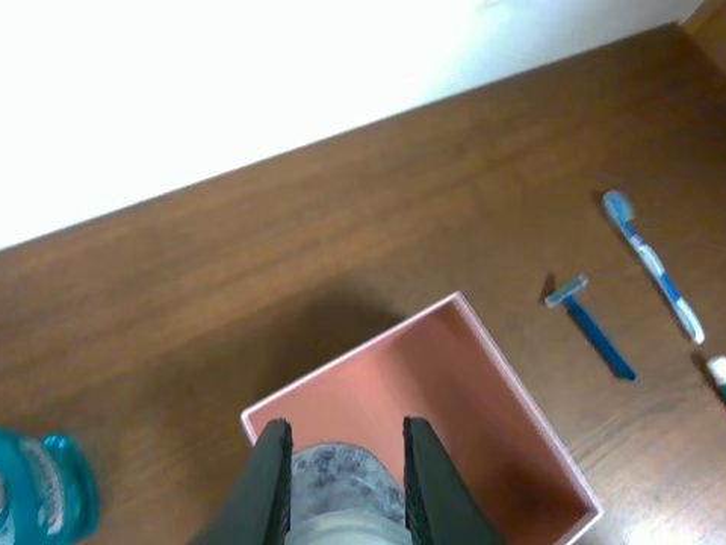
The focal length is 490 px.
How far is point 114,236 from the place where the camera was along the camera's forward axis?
0.46m

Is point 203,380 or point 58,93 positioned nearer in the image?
point 58,93

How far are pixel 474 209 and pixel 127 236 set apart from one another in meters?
0.36

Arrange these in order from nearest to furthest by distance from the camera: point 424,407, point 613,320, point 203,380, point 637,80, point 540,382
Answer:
point 203,380 → point 424,407 → point 540,382 → point 613,320 → point 637,80

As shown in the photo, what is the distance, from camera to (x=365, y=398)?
1.466 feet

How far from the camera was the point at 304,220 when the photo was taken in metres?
0.50

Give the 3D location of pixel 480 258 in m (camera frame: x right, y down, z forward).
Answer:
(0.125, -0.015, 0.527)

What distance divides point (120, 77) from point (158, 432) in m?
0.28

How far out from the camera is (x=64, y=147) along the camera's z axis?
378 mm

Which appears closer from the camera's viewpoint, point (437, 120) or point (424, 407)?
point (424, 407)

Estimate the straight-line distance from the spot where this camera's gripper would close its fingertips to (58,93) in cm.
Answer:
35.3

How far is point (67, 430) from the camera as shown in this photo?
0.39 metres

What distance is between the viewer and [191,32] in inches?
13.55

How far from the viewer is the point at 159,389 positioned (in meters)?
0.41

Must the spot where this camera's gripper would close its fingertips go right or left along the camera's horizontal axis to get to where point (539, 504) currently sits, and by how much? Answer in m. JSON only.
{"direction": "right", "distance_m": 0.149}

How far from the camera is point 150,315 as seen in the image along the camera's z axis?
43.6 cm

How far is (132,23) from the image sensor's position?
31.5 cm

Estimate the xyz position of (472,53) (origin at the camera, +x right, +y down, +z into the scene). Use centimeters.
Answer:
(12.3, -24.5, 55.2)

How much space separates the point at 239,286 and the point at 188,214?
93 mm

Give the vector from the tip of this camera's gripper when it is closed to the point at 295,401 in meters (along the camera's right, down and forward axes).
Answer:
(-0.058, 0.081, 0.339)

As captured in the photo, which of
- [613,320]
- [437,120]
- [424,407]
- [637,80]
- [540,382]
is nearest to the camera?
[424,407]

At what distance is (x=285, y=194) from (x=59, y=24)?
252 mm

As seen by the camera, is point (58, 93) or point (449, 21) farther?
point (449, 21)

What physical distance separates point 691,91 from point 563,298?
428 mm

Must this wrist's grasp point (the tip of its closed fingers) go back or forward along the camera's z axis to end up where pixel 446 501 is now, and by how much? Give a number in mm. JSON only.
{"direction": "back", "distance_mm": 32}

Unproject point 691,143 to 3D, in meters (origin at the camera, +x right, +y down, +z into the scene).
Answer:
(0.441, -0.173, 0.660)

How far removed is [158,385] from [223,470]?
0.09 metres
